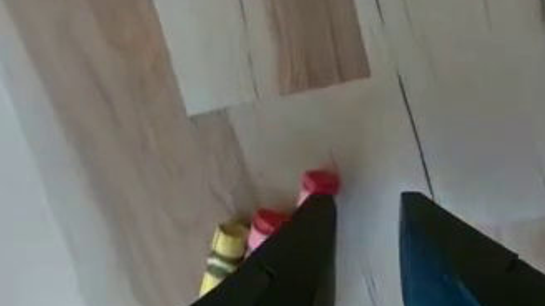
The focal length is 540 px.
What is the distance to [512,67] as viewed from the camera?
0.352 ft

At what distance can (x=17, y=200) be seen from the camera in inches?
5.74

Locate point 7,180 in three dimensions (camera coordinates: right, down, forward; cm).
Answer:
(-6.7, 0.7, 14.5)

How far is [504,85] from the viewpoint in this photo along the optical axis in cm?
10.9

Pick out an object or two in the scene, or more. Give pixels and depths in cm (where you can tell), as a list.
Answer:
- yellow crayon [223,251]: 13.0 cm
- red crayon [316,183]

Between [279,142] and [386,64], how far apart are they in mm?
30

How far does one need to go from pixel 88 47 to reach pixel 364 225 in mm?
76

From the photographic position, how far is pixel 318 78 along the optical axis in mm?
118

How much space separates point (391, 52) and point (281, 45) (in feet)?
0.078

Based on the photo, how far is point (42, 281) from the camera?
0.499 ft

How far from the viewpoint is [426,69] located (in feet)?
0.366

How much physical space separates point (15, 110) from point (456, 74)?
106 mm

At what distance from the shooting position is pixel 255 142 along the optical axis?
12.6 centimetres

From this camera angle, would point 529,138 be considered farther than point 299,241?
Yes

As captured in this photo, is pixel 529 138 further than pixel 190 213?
No

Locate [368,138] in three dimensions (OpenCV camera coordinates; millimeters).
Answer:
(22, -3, 119)

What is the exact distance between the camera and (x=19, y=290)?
0.507ft

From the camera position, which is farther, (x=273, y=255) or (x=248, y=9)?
(x=248, y=9)
